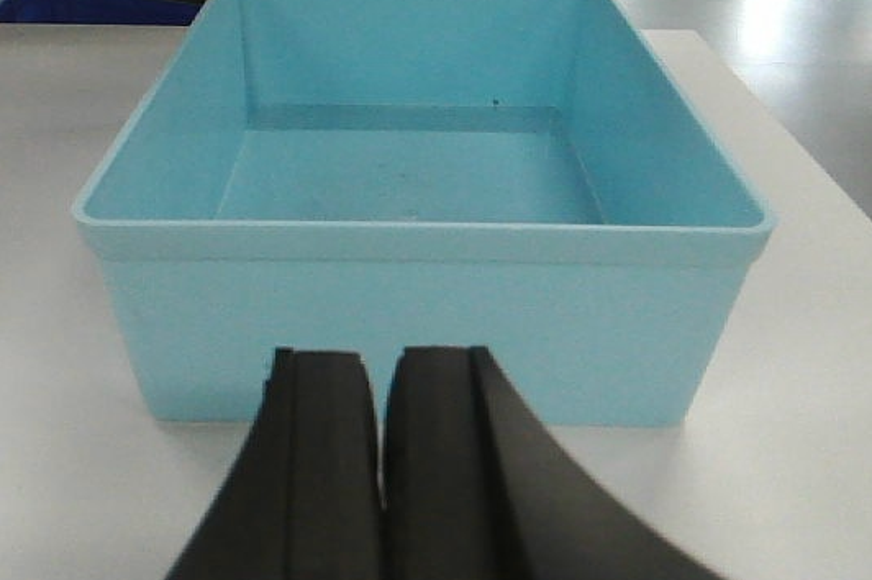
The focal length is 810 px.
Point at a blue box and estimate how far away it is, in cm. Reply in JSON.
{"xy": [376, 161], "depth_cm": 51.7}
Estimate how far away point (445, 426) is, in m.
0.10
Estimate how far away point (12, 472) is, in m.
0.31
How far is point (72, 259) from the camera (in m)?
0.43
